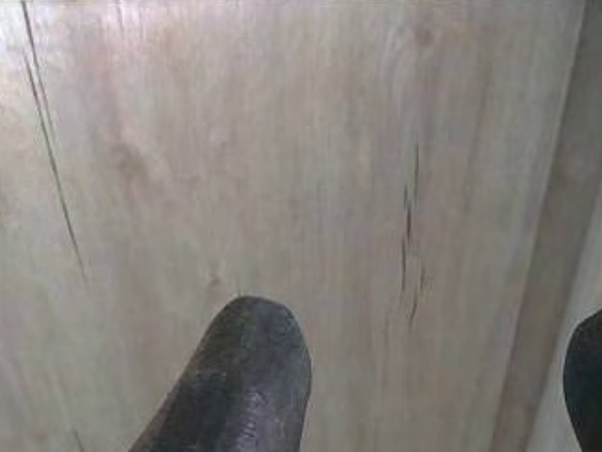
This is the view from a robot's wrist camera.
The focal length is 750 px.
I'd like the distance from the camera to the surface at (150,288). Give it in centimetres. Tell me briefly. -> The camera is 56.5 centimeters from the surface at (150,288).
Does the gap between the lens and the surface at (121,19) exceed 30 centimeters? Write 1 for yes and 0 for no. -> 1
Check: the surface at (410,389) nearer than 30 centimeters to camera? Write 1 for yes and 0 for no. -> 0
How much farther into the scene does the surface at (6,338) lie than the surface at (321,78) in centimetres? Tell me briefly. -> Roughly 10.4 centimeters.
